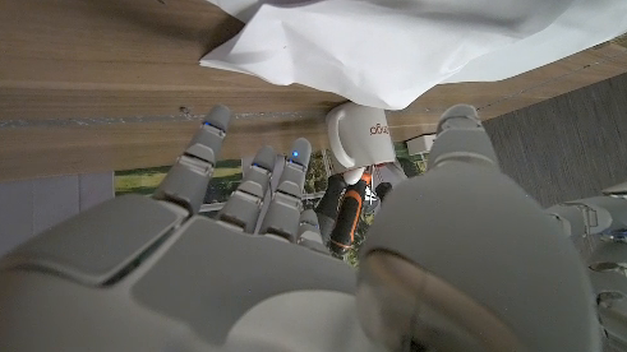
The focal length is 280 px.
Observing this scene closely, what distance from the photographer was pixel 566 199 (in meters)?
1.567

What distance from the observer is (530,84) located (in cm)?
51.3

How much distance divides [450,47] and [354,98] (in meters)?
0.120

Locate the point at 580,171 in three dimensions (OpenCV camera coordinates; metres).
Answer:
(1.445, -0.023, 1.507)

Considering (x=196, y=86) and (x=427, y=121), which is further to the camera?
(x=427, y=121)

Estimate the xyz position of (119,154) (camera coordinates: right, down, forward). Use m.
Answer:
(-0.289, -0.030, 0.429)

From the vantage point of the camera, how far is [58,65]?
19.8cm

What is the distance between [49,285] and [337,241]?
37.7 centimetres

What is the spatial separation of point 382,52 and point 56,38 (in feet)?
0.725

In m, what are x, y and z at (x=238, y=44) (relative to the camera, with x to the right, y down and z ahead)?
(-0.049, -0.081, 0.186)

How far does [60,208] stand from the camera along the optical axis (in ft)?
1.562

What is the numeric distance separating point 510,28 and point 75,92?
0.347 meters

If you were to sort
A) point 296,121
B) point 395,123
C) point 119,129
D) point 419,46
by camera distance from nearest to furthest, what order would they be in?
point 419,46, point 119,129, point 296,121, point 395,123

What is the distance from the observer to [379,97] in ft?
0.967

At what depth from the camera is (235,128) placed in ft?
1.358

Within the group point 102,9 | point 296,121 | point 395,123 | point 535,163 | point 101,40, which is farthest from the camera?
point 535,163

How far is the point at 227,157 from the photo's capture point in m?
0.607

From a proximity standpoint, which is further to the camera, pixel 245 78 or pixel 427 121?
pixel 427 121

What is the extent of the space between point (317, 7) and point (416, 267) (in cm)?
16.5

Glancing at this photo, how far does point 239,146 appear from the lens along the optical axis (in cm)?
52.6

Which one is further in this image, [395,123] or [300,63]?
[395,123]

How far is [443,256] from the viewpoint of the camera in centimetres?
4.5

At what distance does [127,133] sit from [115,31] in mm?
202
